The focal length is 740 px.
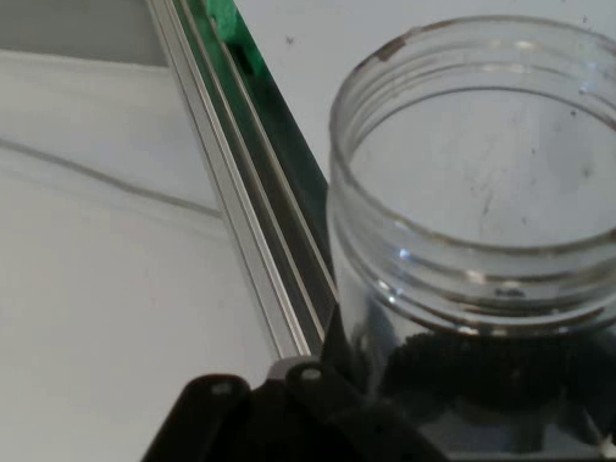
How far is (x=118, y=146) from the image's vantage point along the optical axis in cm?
83.0

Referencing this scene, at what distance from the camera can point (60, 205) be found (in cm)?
74.1

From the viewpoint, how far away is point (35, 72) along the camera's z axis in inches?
34.45

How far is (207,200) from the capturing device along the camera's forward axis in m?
0.807

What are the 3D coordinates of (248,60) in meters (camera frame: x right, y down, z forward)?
(-0.074, -0.211, 0.908)

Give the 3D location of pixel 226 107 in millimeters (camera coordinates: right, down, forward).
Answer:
(-90, -135, 807)

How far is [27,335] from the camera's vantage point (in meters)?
0.627

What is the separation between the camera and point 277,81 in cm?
61.6

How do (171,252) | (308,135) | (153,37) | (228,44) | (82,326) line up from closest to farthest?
(308,135)
(82,326)
(171,252)
(228,44)
(153,37)

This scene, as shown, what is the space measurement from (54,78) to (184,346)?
40.2cm

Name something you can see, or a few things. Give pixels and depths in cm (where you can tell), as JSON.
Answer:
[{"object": "jar", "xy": [505, 222]}, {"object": "metal rail", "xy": [244, 196], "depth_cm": 71.5}]

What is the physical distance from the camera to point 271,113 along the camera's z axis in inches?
34.39

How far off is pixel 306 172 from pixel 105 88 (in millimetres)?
277

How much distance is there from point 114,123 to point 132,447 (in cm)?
40.7

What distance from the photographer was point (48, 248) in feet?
2.297

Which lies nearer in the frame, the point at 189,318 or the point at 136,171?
the point at 189,318

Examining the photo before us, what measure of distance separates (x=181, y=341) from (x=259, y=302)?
0.077 metres

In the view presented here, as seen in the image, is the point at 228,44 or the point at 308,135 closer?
the point at 308,135
